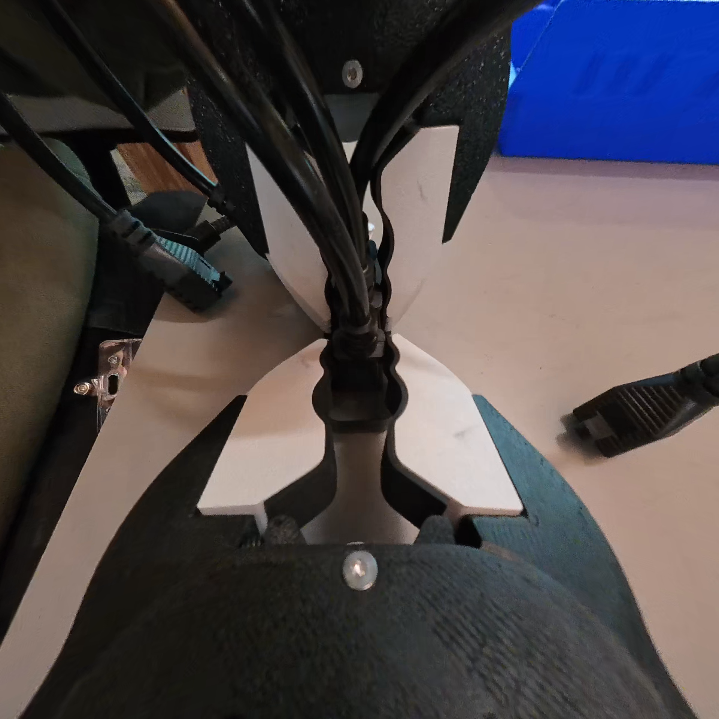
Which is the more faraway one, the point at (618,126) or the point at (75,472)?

point at (618,126)

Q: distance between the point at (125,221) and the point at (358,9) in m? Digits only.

0.151

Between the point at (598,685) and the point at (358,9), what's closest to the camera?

point at (598,685)

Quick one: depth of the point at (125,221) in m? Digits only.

0.161

